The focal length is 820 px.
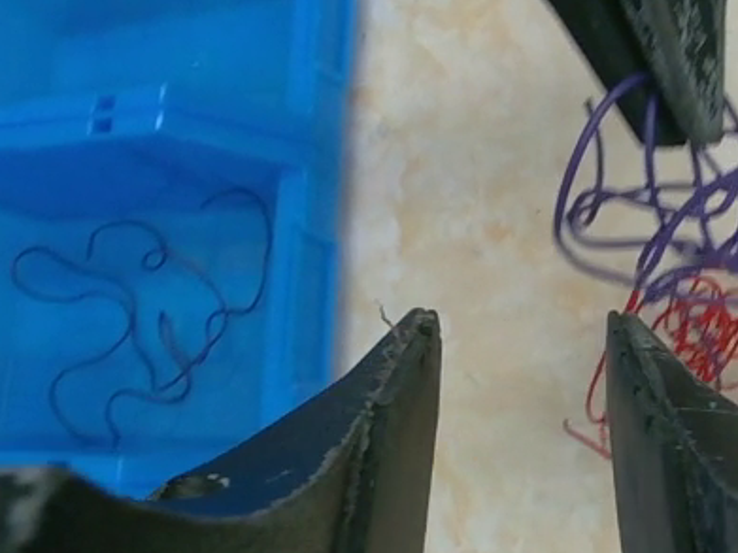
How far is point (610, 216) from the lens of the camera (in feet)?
1.224

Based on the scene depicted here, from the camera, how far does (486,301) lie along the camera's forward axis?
0.395 metres

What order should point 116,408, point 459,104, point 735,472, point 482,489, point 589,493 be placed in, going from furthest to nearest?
point 116,408, point 459,104, point 482,489, point 589,493, point 735,472

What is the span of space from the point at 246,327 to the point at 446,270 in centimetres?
11.5

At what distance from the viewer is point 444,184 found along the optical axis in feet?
1.364

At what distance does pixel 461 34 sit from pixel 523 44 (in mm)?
36

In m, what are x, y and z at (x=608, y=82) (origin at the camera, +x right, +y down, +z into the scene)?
(0.045, -0.037, 0.147)

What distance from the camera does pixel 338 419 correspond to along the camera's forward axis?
0.323 ft

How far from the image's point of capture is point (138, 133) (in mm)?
361

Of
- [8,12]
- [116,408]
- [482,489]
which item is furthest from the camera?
[8,12]

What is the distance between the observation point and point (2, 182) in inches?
17.68

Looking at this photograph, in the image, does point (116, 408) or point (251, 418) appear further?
point (116, 408)

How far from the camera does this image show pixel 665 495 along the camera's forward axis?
9.0cm

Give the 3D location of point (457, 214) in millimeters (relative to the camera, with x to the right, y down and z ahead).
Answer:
(45, -31, 410)

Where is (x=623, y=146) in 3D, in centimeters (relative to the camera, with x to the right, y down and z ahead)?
(12.2, -6.2, 37.5)

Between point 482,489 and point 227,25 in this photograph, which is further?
point 227,25

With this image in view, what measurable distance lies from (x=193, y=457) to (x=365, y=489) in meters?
0.283

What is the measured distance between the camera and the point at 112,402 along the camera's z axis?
0.485 m

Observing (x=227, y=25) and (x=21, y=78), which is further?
(x=21, y=78)

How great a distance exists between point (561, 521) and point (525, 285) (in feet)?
0.357

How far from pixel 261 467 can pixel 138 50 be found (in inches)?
19.15

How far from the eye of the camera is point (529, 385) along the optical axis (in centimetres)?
37.8

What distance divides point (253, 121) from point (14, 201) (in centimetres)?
17.4
